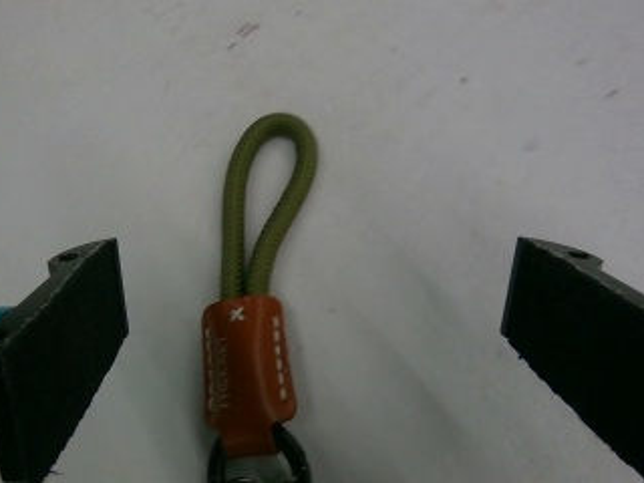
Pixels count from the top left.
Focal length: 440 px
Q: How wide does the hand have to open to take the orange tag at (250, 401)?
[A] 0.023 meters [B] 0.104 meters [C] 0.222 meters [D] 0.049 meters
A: A
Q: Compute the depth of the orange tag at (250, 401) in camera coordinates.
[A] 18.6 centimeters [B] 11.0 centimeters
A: B
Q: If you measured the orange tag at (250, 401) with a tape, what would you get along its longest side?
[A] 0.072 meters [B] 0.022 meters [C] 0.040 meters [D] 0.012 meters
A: C
